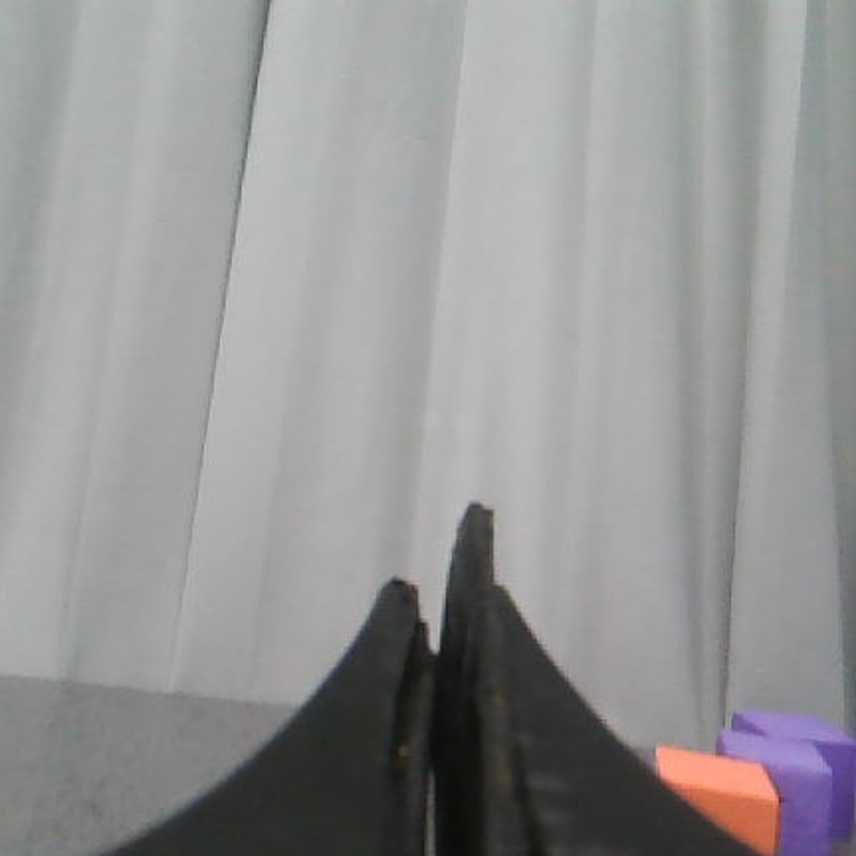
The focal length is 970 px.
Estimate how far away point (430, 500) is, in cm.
79.7
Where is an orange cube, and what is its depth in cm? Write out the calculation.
Position in the image: (732, 791)
Endpoints: (673, 748), (780, 824)
Size in the image = sqrt((780 - 673)**2 + (824 - 748)**2) = 131 px
True size ~ 7.3 cm
Distance = focal length * true size / size in the image = 970 * 7.3 / 131 = 54.1 cm
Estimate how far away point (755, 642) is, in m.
0.771
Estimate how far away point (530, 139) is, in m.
0.797
